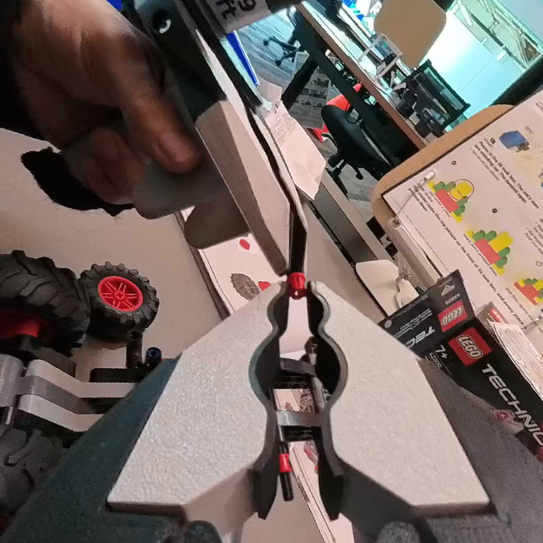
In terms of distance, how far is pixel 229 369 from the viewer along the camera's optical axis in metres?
0.090

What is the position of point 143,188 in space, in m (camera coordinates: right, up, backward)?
(-0.053, 0.033, -0.175)

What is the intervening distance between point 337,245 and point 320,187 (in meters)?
0.165

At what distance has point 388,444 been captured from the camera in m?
0.068

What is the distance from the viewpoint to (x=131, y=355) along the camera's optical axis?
0.673ft

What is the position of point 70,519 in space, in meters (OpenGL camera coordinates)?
(-0.031, -0.039, -0.059)

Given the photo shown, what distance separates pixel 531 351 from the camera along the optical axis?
0.396 meters

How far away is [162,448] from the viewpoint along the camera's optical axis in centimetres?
7.0

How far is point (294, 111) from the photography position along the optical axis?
283.9cm

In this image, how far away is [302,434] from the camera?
0.645ft

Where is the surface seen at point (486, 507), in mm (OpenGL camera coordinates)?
(35, -38, -57)

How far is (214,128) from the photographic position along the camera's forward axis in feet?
0.493

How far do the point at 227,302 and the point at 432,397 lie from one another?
295 millimetres

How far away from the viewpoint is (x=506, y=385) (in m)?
0.343
